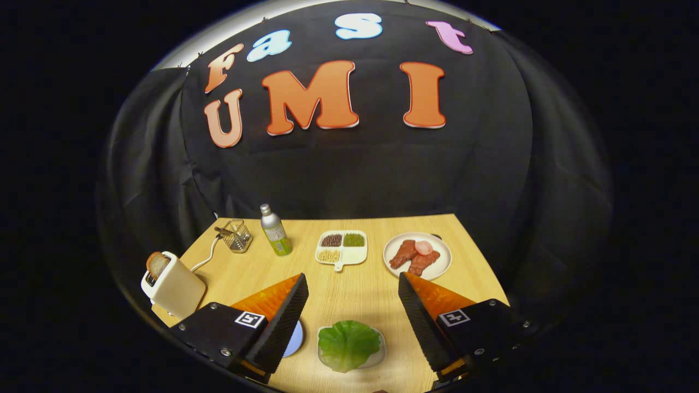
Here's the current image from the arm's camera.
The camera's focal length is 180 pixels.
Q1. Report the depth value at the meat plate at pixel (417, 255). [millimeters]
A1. It's roughly 480 millimeters from the lens.

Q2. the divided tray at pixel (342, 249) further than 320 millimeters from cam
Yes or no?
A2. yes

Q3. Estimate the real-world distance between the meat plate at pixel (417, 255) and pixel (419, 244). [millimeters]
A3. approx 42 millimeters

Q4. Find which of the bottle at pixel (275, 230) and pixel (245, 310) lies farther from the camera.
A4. The bottle at pixel (275, 230) is further.

